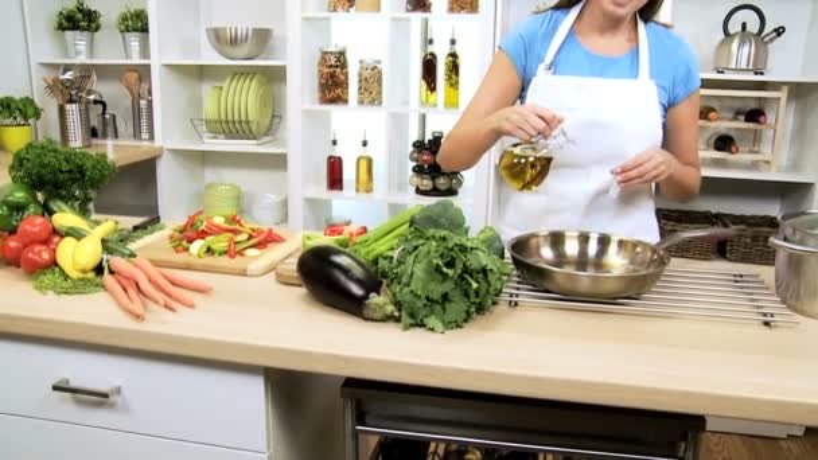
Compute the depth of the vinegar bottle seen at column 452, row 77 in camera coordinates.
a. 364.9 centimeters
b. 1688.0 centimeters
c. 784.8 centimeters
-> a
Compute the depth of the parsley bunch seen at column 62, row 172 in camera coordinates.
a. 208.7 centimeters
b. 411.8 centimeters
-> a
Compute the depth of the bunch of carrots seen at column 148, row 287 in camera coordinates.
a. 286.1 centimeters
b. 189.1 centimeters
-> b
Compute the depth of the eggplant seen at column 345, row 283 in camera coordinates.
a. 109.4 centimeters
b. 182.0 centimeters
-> b
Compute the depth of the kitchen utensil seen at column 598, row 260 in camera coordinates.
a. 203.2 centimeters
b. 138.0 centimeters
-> a
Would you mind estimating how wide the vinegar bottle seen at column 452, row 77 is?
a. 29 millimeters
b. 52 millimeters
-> b
